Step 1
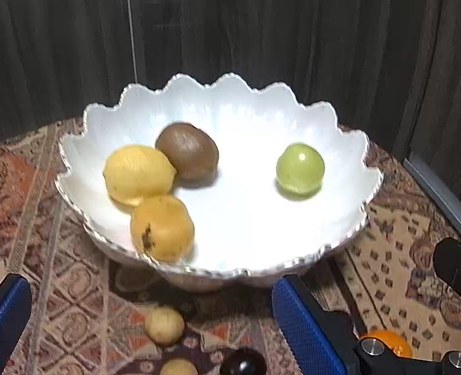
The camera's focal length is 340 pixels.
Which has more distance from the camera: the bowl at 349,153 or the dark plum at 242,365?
the bowl
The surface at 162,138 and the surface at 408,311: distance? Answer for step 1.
27.4 centimeters
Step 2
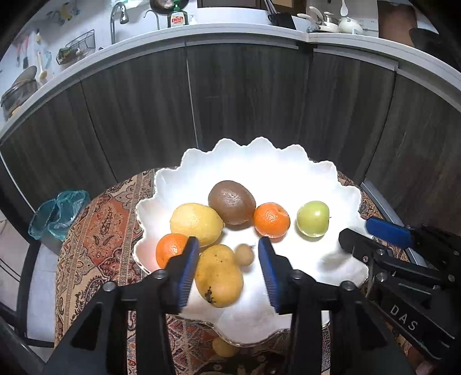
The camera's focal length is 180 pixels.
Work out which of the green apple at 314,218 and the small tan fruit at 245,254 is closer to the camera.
the small tan fruit
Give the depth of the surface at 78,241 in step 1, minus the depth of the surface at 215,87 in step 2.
-25.8 centimeters
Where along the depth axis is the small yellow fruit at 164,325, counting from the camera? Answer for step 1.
20.4 centimeters
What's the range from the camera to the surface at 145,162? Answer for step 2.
68.0 centimeters
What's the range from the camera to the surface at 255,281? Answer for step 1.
20.8 centimeters
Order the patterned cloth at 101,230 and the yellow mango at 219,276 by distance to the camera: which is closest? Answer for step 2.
the yellow mango
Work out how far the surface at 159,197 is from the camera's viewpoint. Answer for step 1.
27.5 centimeters
